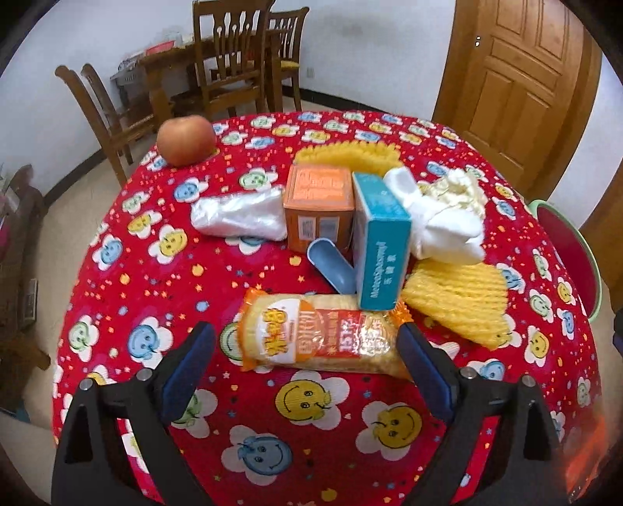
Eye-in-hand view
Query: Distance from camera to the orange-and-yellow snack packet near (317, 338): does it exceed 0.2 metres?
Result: No.
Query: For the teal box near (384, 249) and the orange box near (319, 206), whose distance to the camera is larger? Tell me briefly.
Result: The orange box is farther.
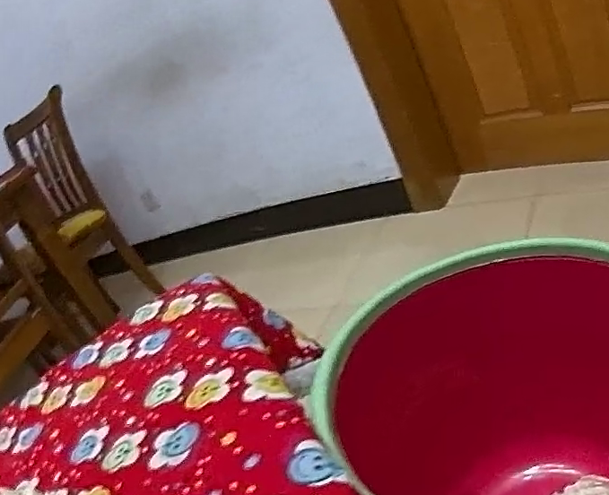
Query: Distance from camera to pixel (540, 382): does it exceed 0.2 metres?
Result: Yes.
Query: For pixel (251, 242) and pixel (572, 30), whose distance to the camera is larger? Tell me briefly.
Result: Pixel (251, 242) is farther.
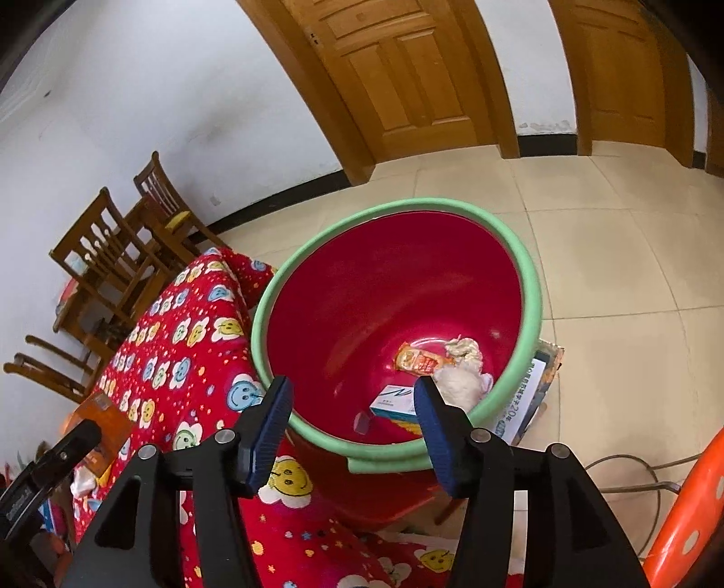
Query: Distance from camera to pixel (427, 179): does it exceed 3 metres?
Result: No.
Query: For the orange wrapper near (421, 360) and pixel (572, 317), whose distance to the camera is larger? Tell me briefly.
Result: Pixel (572, 317) is farther.
